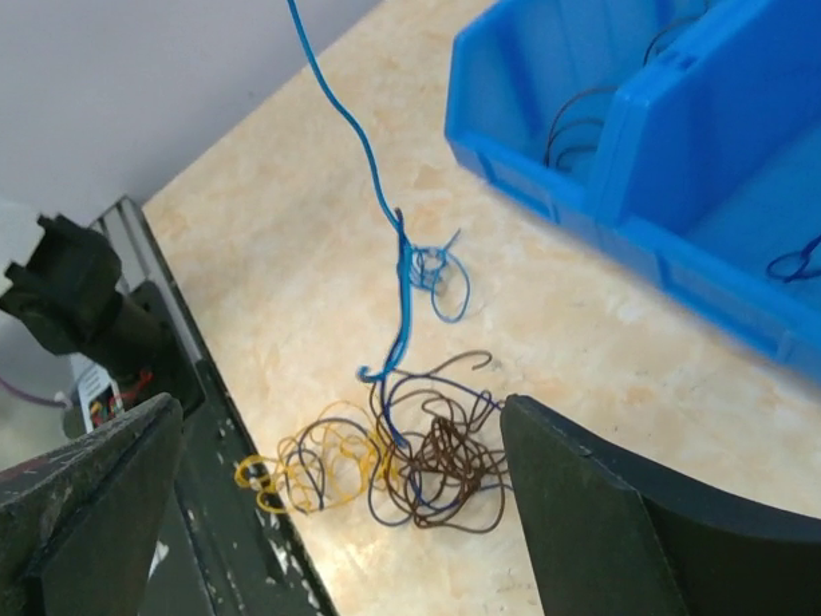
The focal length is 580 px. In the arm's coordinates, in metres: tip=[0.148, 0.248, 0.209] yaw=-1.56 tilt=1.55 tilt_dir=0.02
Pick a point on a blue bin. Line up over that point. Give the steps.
Blue bin: pixel (760, 114)
Spot straight below the gripper: (527, 590)
Error right in the picture ~ 0.185 m
Error up in the picture ~ 0.213 m
Picture right, in the arm's axes = (cos(yaw), sin(yaw)) = (cos(-1.56), sin(-1.56)) = (0.011, -1.000)
Picture up, in the arm's axes = (-sin(yaw), cos(yaw)) = (1.000, 0.011)
Move = error right * picture right + error up * picture up = 0.185 * (0.011, -1.000) + 0.213 * (1.000, 0.011) = (0.215, -0.183) m
New position = tip + move = (0.148, 0.248) + (0.215, -0.183) = (0.363, 0.065) m
Distance to move = sqrt(0.215**2 + (-0.183)**2) = 0.282 m
Lined up before moving (within 0.02 m)? 0.282 >= 0.02, so no
